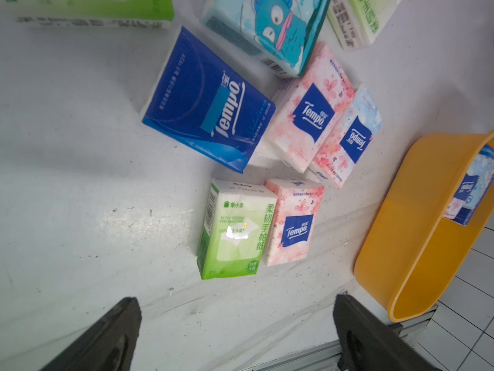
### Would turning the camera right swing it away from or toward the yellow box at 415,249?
toward

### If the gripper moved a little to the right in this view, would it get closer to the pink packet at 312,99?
yes

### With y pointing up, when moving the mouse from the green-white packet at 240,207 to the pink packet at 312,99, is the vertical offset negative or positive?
positive

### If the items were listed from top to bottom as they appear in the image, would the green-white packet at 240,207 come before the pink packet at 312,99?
no

